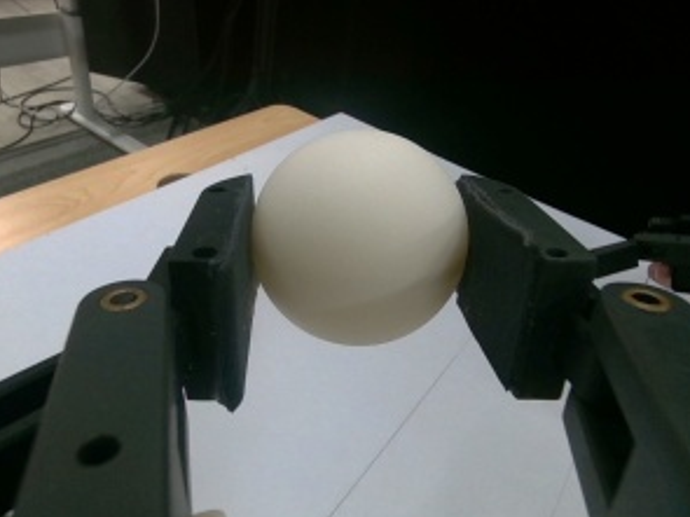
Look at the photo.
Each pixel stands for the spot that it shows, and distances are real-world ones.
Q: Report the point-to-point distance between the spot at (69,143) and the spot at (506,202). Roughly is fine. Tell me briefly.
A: Roughly 212 cm in a straight line.
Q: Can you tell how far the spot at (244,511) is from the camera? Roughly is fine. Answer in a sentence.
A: I'd estimate 25 cm.
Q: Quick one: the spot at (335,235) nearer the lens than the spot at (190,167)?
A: yes
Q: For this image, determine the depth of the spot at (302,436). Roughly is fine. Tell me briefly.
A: 29 cm from the camera.
